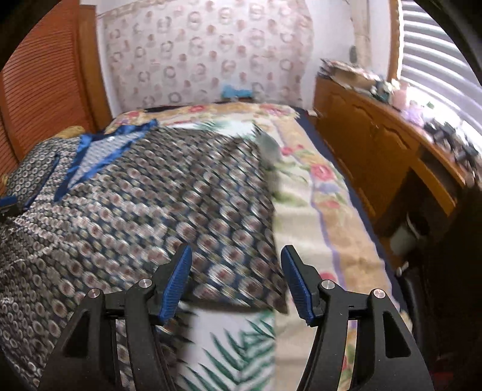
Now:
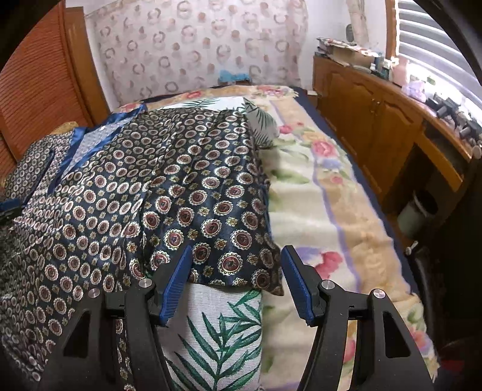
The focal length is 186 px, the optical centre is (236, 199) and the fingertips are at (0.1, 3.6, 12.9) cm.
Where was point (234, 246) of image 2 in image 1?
[253, 272]
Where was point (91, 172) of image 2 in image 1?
[104, 187]
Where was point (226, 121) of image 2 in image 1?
[239, 149]
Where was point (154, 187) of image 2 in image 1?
[177, 214]
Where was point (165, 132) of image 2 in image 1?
[180, 155]
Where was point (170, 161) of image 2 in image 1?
[189, 188]
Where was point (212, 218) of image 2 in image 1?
[231, 245]
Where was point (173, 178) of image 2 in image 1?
[194, 206]
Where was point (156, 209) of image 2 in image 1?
[181, 237]
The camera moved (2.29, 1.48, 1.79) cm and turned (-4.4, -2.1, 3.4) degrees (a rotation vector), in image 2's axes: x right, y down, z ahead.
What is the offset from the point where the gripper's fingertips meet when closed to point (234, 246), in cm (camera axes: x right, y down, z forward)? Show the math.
In image 1: (253, 272)
Lens distortion: small
Without the rotation = (253, 272) rotated by (4.4, 2.1, -3.4) degrees = (263, 255)
Parallax in x = 263 - 234 = 29 px
Pixels from centre = 263 - 236 = 27 px
Depth = (focal length × move right - pixels from centre × move ahead) / parallax = (186 × 2.29 - 27 × 1.79) / 29 = (425.94 - 48.33) / 29 = 377.61 / 29 = 13.0 cm
Right of the camera = (x - centre x) × depth / focal length = (234 - 236) × 13.0 / 186 = -0.1 cm
Down from the camera = (y - centre y) × depth / focal length = (246 - 199) × 13.0 / 186 = 3.3 cm
Offset = (right, down, depth) - fingertips = (-0.1, 3.3, 13.0) - (0.1, 3.6, 12.9) = (-0.2, -0.3, 0.1) cm
Between the fingers? yes
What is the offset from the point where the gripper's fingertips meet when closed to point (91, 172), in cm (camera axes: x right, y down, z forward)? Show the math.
In image 1: (104, 187)
Lens distortion: too large to triangulate
Depth ≈ 18.4 cm
Right of the camera ≈ -18.7 cm
Down from the camera ≈ -3.5 cm
Offset = (right, down, depth) - fingertips = (-18.7, -3.5, 18.4) - (0.1, 3.6, 12.9) = (-18.8, -7.1, 5.5) cm
Between the fingers? no
